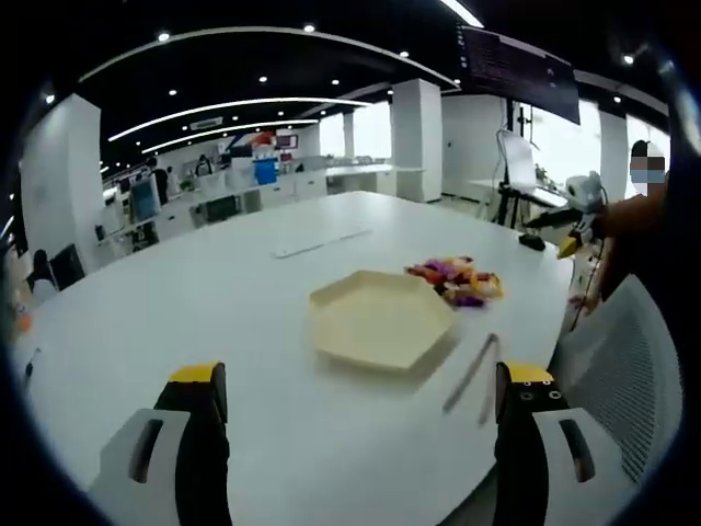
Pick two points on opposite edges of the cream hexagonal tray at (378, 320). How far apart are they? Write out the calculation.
True span: about 21.0 cm
Edges: (311, 313), (450, 328)
Span in pixels = sqrt((450 - 311)^2 + (328 - 313)^2) = 140 px
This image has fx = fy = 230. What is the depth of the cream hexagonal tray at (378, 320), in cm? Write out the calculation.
Distance = focal length * true span / span in pixels = 230 * 21.0 / 140 = 34.5 cm
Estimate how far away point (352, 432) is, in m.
0.191
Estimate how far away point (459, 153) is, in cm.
432.7
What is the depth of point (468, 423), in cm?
18.4
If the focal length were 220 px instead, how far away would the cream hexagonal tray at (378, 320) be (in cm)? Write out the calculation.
Distance = focal length * true span / span in pixels = 220 * 21.0 / 140 = 33.0 cm
